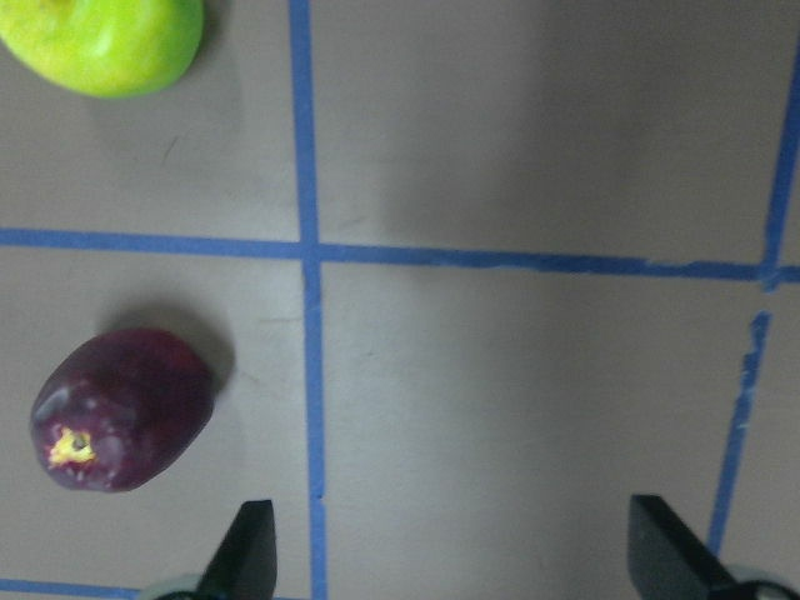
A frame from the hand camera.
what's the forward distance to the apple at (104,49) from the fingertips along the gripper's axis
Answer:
3.4 in
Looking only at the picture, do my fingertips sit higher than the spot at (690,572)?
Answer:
yes
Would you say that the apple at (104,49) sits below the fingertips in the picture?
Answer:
no
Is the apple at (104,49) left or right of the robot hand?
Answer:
left
